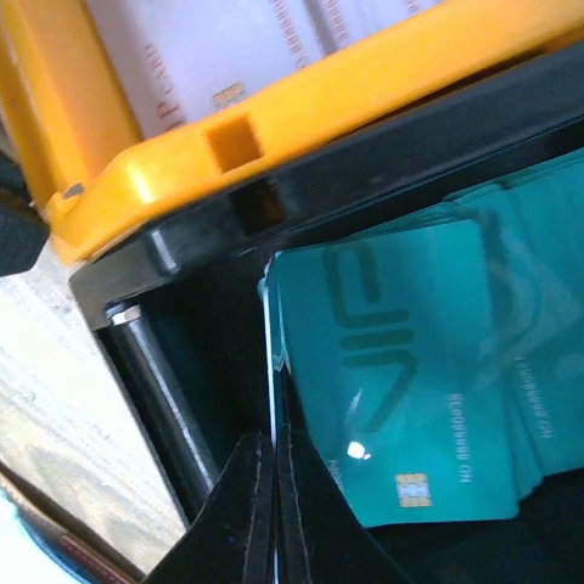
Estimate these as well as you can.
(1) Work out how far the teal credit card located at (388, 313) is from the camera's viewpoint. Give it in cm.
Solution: Depth: 12.9 cm.
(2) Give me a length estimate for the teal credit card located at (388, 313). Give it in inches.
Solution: Around 3.3 in long.
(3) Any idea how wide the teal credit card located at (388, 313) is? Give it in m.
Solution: About 0.054 m, judging by the image.
